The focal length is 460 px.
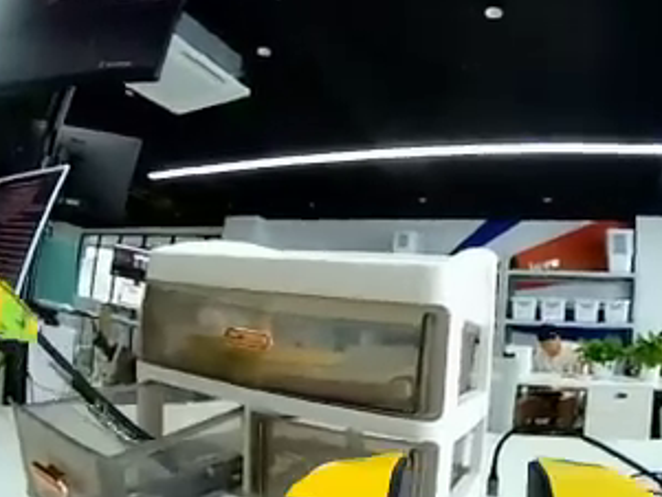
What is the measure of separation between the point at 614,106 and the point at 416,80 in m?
1.586

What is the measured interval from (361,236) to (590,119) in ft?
10.546

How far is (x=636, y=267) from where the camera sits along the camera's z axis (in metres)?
4.289

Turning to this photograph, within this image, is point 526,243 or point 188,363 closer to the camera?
point 188,363

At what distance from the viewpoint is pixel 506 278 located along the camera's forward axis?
16.498 feet

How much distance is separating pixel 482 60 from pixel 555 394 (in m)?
2.433

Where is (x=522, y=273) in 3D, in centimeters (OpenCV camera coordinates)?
(215.4, 28.3, 494.0)

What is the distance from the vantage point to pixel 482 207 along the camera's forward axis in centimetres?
533.2

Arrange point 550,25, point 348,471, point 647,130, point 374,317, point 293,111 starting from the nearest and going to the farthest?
point 348,471
point 374,317
point 550,25
point 647,130
point 293,111

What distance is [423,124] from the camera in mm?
3981

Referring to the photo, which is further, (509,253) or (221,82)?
(509,253)

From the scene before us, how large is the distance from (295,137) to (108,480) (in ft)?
14.950

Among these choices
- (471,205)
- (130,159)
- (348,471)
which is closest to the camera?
(348,471)

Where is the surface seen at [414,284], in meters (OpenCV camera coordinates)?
(0.042, 0.018, 0.229)

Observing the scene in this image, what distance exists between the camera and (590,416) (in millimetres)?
2383

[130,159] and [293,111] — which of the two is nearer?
[130,159]

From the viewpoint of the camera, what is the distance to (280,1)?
2755mm

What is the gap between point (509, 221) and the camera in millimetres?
5234

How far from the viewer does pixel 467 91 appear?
3.367m

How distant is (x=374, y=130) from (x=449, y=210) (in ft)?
5.819

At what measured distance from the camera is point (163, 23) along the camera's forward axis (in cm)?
62.6

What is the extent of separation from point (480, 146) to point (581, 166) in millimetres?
1264

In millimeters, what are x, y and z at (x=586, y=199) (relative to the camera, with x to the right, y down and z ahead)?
(2836, -590, 4646)
